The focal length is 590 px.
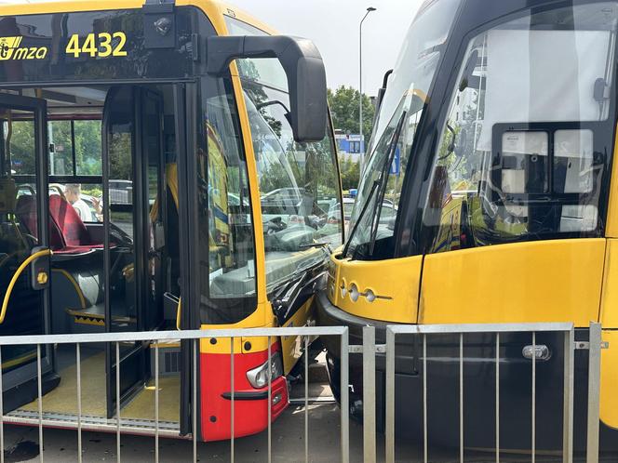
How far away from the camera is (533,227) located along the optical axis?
3244mm

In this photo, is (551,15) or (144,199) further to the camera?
(144,199)

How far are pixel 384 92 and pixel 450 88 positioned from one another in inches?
43.3

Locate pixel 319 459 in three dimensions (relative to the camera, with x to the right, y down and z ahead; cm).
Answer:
(7, 152, 395)

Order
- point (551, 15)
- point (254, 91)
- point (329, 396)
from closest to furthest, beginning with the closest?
1. point (551, 15)
2. point (254, 91)
3. point (329, 396)

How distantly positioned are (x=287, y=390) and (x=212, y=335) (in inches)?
44.2

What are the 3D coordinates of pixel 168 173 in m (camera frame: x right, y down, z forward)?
(-0.99, -0.41, 4.19)

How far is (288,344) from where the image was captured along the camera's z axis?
408 centimetres

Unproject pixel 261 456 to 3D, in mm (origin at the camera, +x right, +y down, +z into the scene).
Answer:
(-315, 1514, 3979)

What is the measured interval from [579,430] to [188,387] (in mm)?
2231

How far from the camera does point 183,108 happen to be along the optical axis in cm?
338

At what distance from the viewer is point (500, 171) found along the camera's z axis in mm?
3281

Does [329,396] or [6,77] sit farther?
[329,396]

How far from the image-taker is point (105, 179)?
12.4ft

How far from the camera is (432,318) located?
131 inches

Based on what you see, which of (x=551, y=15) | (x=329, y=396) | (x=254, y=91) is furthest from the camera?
(x=329, y=396)

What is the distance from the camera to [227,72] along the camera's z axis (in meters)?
3.38

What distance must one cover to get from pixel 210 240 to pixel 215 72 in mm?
950

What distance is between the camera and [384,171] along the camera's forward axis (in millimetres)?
3621

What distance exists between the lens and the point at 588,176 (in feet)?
10.6

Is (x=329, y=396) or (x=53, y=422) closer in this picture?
(x=53, y=422)

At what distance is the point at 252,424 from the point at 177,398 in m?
0.72

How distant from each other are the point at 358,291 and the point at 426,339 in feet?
1.68
